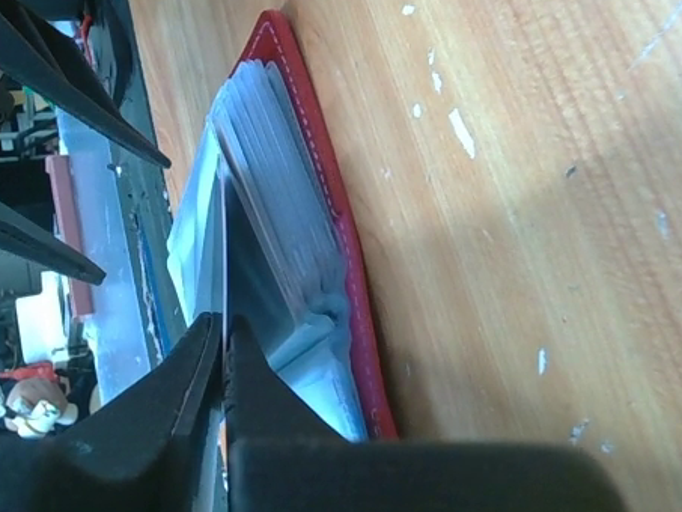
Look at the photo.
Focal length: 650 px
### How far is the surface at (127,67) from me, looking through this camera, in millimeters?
Its depth is about 353 millimeters.

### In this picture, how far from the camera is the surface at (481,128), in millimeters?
The surface at (481,128) sits about 106 millimeters away.

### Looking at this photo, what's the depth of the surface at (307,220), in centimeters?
15.4 centimeters or so.

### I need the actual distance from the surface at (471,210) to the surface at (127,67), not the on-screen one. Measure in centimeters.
About 29.9 centimeters.

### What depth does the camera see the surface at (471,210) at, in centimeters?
11.1 centimeters from the camera.

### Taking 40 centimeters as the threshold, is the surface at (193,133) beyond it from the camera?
No

